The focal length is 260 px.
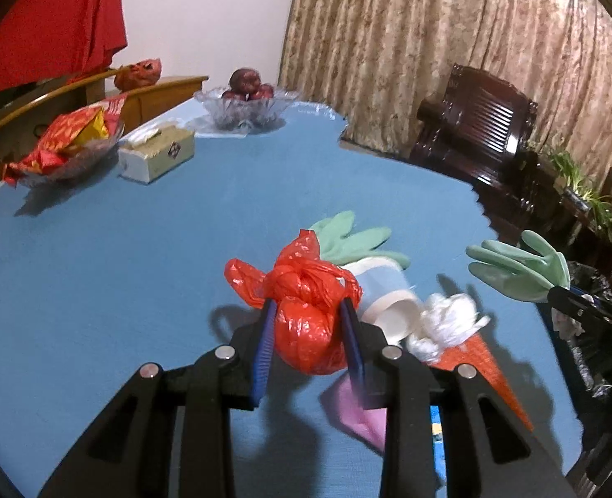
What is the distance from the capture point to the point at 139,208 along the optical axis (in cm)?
28.8

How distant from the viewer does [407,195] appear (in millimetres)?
388

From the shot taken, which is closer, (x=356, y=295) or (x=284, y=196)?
(x=356, y=295)

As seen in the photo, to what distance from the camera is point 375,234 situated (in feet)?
0.927

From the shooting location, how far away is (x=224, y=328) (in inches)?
7.53

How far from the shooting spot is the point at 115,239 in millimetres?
241

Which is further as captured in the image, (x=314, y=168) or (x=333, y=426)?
(x=314, y=168)

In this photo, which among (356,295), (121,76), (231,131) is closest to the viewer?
(356,295)

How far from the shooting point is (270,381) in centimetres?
16.4

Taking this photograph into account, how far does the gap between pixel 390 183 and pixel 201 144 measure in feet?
1.224

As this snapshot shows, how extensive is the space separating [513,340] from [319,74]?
2.392 meters

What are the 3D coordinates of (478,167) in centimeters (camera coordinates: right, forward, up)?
(104.0, 122.0, 49.0)

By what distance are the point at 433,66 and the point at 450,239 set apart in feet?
6.233

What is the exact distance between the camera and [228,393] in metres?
0.061

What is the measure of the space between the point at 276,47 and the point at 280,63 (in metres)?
0.198

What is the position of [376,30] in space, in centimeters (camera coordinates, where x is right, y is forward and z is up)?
(57.1, 143.8, 177.8)

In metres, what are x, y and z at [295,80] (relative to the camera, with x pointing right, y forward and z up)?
(-0.101, 2.039, 1.605)

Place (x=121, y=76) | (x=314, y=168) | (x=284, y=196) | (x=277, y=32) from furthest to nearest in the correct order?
(x=277, y=32)
(x=121, y=76)
(x=314, y=168)
(x=284, y=196)

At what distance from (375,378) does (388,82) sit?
2.235 m

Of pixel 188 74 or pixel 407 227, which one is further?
pixel 188 74

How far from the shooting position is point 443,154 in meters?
1.167

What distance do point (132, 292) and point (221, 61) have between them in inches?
78.02

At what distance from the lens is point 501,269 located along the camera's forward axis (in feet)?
0.535
